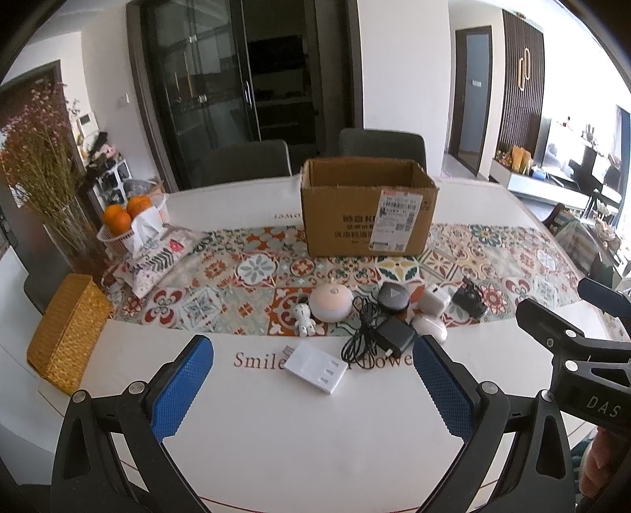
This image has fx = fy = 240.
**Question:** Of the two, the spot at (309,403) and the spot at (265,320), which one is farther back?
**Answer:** spot at (265,320)

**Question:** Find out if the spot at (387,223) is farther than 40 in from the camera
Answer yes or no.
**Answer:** No.

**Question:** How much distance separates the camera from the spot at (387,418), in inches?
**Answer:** 10.2

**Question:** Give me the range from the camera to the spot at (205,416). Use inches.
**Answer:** 10.6

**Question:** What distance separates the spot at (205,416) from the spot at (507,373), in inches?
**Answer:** 18.1

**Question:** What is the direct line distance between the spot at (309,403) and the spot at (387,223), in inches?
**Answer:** 12.4

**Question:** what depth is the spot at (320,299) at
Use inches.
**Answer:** 14.5

